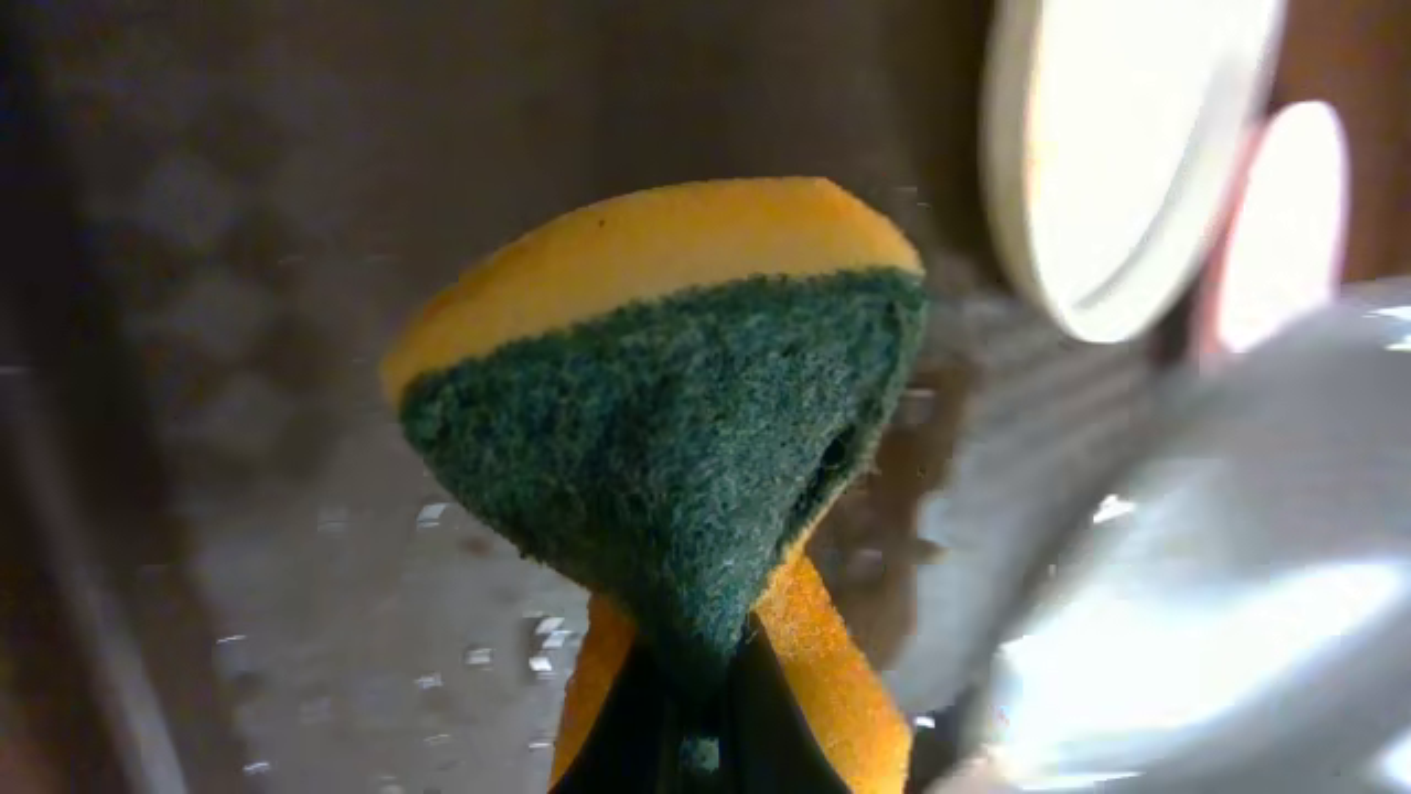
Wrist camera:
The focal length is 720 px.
Where is the top white plate at (x=1129, y=78) vertically in the frame compared to the sponge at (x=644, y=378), up or down?
=> up
If the top white plate at (x=1129, y=78) stays put, does the sponge need a nudge closer to the camera or farther from the camera to meet it?
=> farther
To place the sponge at the top white plate at (x=1129, y=78), which direction across the image would it travel, left or right?
=> right
I'm curious, is the sponge wider than 0.1 m? (yes/no)
=> no
